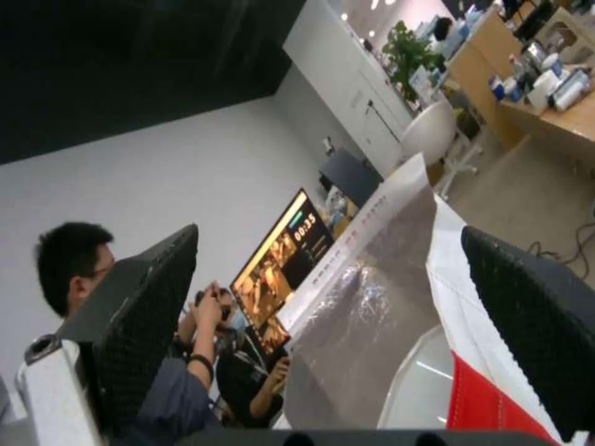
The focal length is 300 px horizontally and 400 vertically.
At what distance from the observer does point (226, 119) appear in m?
4.616

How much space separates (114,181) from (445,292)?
347.1 cm

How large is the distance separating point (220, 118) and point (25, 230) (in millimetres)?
2709

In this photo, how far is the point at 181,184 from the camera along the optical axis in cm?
350.7

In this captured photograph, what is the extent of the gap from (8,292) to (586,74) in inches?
143.80

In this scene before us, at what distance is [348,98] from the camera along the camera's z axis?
16.686 ft

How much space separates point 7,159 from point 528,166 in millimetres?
4236

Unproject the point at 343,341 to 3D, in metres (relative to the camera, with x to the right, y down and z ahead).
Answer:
(0.062, 0.114, 0.395)

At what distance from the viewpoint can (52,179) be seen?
2.698m

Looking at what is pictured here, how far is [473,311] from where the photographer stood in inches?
7.72

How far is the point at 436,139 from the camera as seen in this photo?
282.3 centimetres

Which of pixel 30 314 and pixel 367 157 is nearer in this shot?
pixel 30 314

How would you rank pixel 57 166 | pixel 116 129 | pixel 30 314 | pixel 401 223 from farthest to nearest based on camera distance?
1. pixel 116 129
2. pixel 57 166
3. pixel 30 314
4. pixel 401 223

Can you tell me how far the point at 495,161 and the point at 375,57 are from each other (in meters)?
2.817

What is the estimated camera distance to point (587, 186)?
161.2cm

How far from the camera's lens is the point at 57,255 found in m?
0.822

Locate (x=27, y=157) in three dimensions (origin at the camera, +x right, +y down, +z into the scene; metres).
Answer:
(-2.440, -0.471, 2.681)

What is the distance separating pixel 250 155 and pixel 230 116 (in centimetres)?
62.2

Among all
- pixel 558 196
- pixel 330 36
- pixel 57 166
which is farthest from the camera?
pixel 330 36

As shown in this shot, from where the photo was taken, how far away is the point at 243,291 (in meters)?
1.438

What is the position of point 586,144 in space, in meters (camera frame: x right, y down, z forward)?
(1.291, -0.274, 1.307)

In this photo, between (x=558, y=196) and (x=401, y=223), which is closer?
(x=401, y=223)
